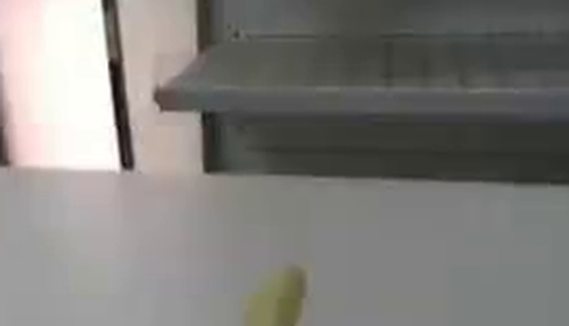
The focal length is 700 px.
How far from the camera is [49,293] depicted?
38.2cm

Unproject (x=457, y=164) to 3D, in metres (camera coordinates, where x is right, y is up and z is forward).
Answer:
(0.342, -0.005, 1.413)

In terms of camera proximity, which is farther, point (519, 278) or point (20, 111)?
point (20, 111)

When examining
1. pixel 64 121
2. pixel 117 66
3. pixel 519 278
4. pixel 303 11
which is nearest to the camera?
pixel 519 278

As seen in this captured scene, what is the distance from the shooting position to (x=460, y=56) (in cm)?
122.7

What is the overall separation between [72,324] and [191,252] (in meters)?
0.096

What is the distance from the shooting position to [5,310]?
36.5 cm

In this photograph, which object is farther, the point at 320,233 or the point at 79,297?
the point at 320,233

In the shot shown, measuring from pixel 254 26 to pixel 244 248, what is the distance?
1.057 meters

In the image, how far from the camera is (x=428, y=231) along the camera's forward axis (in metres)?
0.446

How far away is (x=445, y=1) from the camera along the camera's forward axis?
1.360 meters

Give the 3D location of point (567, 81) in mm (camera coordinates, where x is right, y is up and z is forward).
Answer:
(416, 117, 1064)

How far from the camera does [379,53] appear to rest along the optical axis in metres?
1.270

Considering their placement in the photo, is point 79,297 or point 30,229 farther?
point 30,229

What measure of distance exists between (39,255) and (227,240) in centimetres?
11.8

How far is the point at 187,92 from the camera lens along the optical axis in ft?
3.624

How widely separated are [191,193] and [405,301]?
0.684 ft

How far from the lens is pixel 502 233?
1.446 feet

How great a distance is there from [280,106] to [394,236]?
659 mm

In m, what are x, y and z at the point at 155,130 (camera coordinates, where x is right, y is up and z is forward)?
(-0.287, 0.070, 1.551)

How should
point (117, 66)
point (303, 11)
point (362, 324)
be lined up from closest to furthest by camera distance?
1. point (362, 324)
2. point (117, 66)
3. point (303, 11)

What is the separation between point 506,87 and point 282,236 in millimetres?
698

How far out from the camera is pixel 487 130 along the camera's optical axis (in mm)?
1382
